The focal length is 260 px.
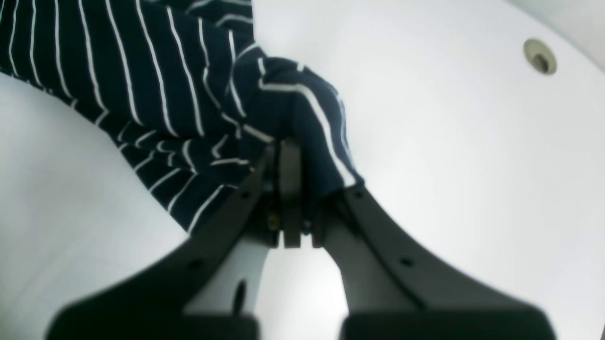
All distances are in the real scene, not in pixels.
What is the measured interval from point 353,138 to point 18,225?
0.327 meters

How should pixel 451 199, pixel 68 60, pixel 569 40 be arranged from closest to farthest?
pixel 68 60 < pixel 451 199 < pixel 569 40

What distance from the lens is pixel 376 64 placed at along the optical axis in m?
0.331

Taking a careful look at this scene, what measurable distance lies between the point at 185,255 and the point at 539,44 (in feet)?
1.876

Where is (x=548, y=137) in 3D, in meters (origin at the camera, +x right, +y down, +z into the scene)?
(0.343, -0.047, 0.359)

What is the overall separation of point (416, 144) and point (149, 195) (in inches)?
11.66

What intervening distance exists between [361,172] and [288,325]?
0.562 ft

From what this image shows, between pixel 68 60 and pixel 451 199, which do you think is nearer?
pixel 68 60

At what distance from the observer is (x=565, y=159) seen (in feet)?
1.168

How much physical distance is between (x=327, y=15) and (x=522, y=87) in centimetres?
30.0

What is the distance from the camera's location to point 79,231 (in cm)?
22.8

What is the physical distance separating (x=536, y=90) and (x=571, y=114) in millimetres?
66

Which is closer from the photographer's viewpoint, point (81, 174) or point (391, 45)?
point (81, 174)

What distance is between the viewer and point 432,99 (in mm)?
335

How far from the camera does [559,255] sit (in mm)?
318

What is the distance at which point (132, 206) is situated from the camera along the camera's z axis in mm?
241

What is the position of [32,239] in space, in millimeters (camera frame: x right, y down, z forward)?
(-234, 60, 220)

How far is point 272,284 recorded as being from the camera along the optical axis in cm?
25.0

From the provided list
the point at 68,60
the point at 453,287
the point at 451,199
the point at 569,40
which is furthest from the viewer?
the point at 569,40

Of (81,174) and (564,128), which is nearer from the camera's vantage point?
(81,174)

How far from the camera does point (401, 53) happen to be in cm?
34.3

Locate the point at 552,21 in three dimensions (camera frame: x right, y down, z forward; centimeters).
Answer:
(42.4, -25.3, 43.2)

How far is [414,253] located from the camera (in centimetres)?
6.2
